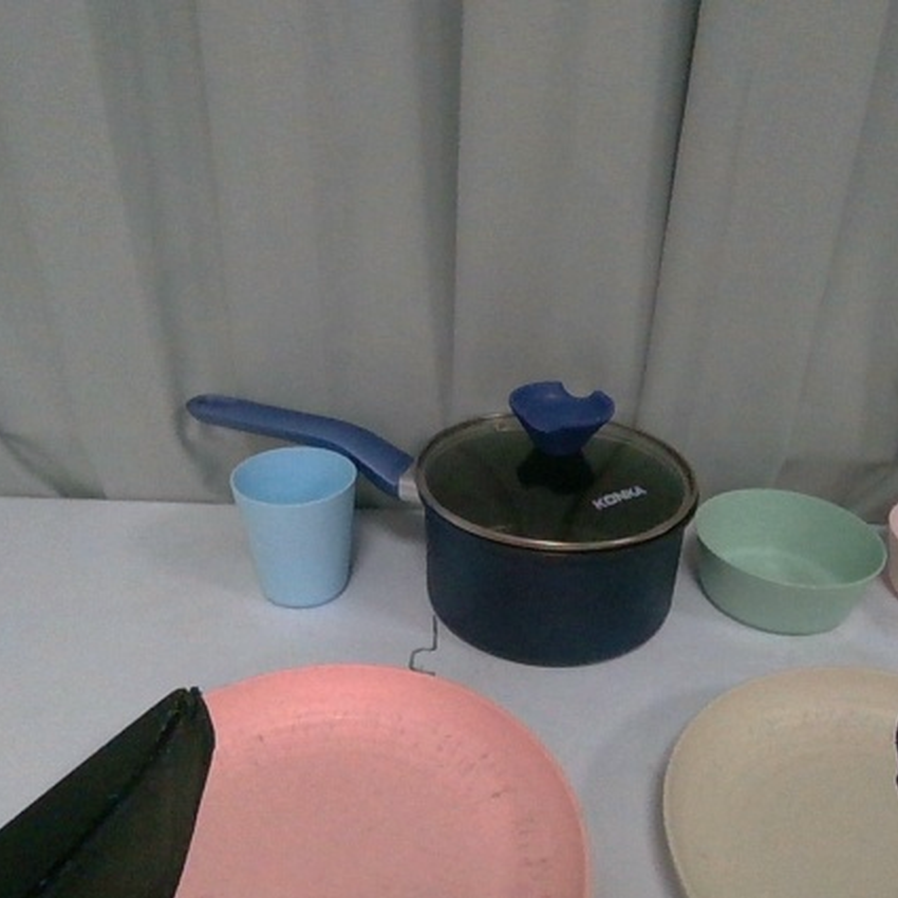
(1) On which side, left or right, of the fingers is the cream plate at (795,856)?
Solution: Right.
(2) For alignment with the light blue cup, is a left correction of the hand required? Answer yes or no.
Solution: Yes.
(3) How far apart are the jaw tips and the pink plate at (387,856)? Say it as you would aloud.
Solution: Three hundred nine millimetres.
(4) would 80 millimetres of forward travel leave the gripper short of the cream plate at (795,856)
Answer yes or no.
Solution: Yes.
